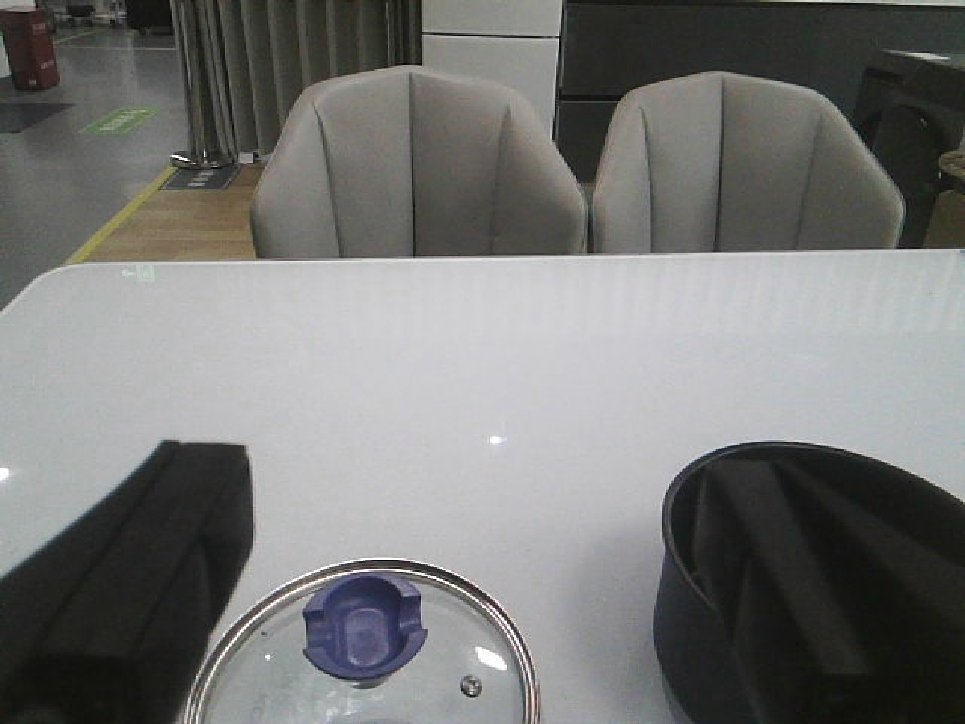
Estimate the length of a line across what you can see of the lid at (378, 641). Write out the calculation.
True size ≈ 16.5 cm
Edges: (217, 641), (523, 641)
Size in the image = 523 - 217 = 306 px
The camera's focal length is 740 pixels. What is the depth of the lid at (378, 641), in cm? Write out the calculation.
Depth = focal length × true size / size in the image = 740 × 16.5 / 306 = 39.9 cm
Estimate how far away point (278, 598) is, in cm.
43.1
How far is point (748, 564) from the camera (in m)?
0.088
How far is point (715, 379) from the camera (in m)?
0.667
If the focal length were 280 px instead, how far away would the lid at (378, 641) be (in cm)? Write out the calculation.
Depth = focal length × true size / size in the image = 280 × 16.5 / 306 = 15.1 cm
